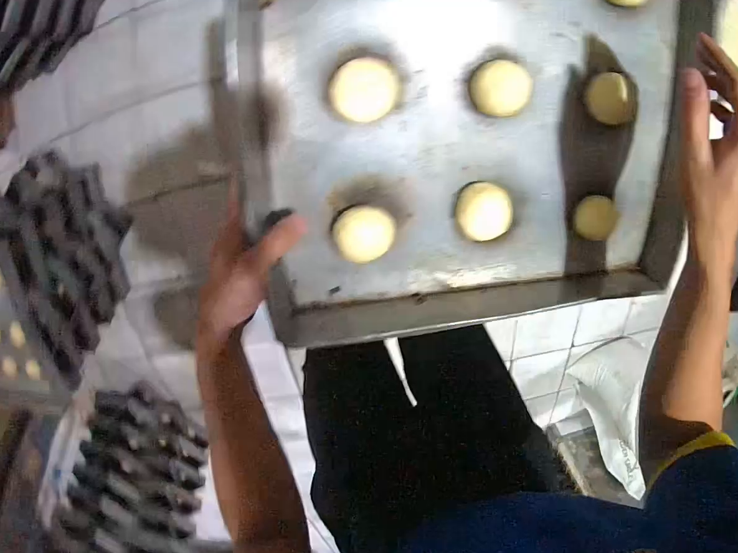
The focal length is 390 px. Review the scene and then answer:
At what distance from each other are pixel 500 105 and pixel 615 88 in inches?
4.89

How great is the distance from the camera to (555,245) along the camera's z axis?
38.6 centimetres

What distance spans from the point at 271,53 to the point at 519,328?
1351 mm

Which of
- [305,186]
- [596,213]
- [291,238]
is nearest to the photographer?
[291,238]

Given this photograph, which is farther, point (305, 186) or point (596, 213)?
point (596, 213)

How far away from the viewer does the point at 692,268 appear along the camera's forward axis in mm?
230

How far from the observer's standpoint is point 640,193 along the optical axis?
1.173 ft

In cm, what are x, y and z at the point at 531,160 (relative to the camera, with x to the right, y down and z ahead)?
(15.3, -11.6, 34.2)

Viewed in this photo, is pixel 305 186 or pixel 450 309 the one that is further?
pixel 450 309

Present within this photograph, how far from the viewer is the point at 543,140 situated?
330 mm

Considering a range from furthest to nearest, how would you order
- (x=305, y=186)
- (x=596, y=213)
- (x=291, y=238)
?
(x=596, y=213) → (x=305, y=186) → (x=291, y=238)

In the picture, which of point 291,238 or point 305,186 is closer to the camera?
point 291,238

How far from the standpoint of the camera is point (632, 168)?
13.63 inches

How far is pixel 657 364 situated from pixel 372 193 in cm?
32.0

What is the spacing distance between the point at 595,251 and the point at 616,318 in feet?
4.369

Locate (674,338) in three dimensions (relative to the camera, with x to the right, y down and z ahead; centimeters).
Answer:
(26.9, 5.4, 26.5)

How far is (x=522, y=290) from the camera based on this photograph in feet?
1.335

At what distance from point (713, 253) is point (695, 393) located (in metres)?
0.142

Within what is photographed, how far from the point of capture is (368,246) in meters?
0.348

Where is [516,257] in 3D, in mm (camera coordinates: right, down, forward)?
(156, -21, 391)

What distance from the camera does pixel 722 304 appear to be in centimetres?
21.8

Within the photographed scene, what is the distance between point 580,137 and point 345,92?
23.0 centimetres

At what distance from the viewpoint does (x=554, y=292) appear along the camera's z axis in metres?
0.413
